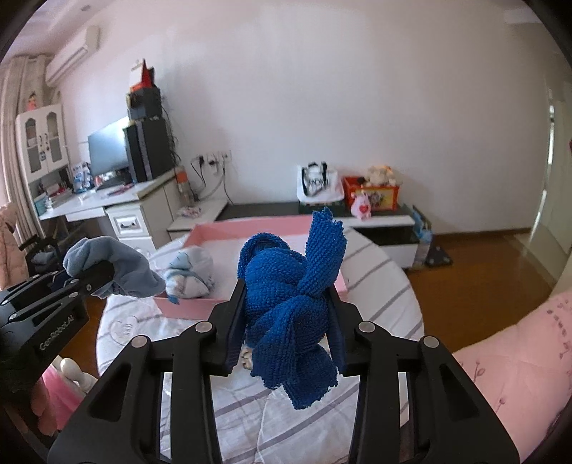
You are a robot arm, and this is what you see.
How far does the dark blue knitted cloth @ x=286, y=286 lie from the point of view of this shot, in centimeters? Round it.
About 10 cm.

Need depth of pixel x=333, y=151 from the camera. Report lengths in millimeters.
Estimated at 1282 mm.

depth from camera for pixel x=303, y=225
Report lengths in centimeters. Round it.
Roughly 48 cm.

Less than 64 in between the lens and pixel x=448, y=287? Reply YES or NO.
YES.

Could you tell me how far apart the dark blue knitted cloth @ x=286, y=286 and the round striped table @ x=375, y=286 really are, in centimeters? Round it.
About 29 cm apart.

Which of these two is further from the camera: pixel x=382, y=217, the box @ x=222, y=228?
Pixel x=382, y=217 is farther.

